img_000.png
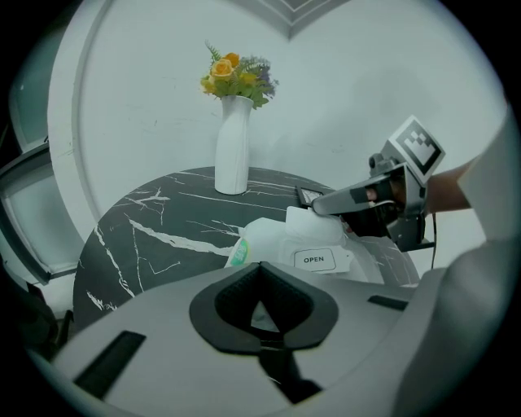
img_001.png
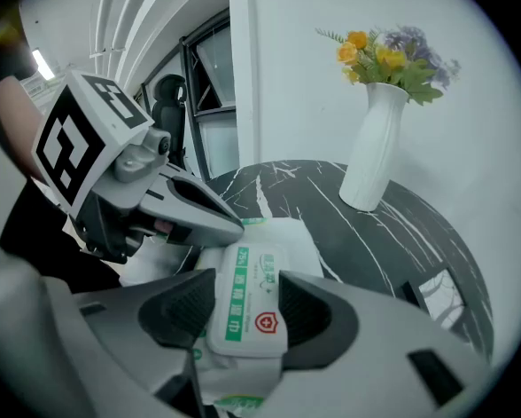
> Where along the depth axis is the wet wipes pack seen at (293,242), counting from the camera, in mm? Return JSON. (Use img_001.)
{"estimate_mm": 136}
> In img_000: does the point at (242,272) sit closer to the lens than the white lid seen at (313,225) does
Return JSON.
{"estimate": true}
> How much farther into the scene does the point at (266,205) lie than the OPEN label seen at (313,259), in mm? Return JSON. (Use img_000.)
{"estimate_mm": 178}
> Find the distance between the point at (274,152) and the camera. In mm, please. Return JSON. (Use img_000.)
{"estimate_mm": 754}
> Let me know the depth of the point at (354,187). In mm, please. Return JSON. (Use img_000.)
{"estimate_mm": 123}
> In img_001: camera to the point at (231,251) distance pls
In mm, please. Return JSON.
{"estimate_mm": 127}
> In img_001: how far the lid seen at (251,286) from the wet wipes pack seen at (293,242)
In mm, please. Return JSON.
{"estimate_mm": 61}
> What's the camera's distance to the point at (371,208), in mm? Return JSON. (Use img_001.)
{"estimate_mm": 241}
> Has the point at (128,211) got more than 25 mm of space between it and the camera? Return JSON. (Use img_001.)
{"estimate": true}
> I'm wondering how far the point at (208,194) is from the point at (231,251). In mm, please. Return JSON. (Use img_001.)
{"estimate_mm": 66}
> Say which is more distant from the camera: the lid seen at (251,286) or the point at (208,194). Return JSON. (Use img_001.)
{"estimate": "point at (208,194)"}
